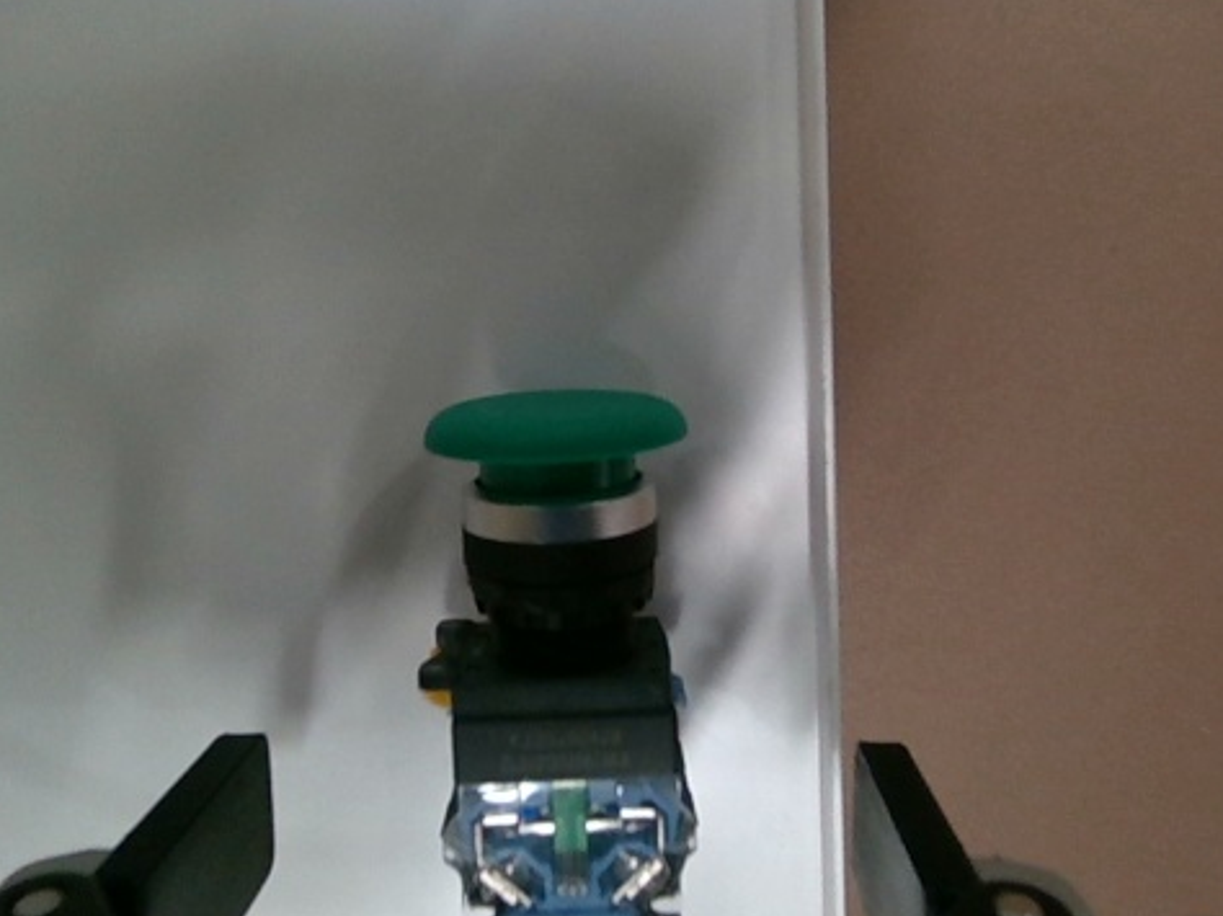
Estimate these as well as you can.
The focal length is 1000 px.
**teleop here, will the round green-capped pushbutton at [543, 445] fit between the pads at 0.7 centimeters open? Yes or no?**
No

